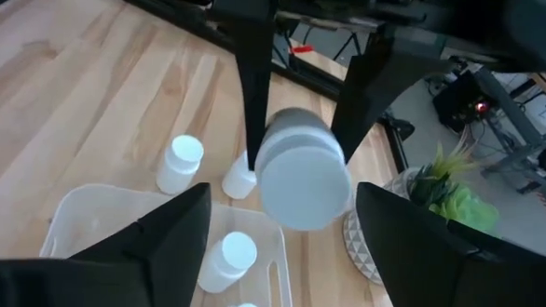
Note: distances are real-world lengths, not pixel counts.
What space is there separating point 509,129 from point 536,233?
3.702 ft

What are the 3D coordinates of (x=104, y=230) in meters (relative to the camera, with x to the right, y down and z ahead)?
(-0.171, 0.078, 0.302)

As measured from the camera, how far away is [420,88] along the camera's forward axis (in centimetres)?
368.8

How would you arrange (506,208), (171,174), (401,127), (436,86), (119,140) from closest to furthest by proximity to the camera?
1. (171,174)
2. (119,140)
3. (401,127)
4. (506,208)
5. (436,86)

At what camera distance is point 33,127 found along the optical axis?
1.065ft

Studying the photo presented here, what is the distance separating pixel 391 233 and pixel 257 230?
0.243 m

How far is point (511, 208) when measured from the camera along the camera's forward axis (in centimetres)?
290.6

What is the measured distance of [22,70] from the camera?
35.8 centimetres

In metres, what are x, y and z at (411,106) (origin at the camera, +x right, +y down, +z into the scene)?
(1.455, -0.498, 3.229)

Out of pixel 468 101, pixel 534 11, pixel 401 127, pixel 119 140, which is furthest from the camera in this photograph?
pixel 468 101

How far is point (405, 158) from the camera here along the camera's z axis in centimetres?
66.4

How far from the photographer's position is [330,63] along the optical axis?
768 mm

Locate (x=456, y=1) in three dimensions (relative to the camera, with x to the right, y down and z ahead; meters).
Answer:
(0.083, -0.069, 0.138)

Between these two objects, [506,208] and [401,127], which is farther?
[506,208]

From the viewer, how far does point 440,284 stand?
7.2 cm

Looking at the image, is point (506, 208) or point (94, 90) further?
point (506, 208)

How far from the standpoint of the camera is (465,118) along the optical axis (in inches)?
131.16

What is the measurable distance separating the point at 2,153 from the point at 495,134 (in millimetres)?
4068

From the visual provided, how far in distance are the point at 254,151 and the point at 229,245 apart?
0.156 m

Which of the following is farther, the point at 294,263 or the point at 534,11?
the point at 294,263

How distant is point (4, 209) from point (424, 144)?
3.098 meters

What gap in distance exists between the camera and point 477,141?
11.138ft

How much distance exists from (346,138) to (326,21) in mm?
57
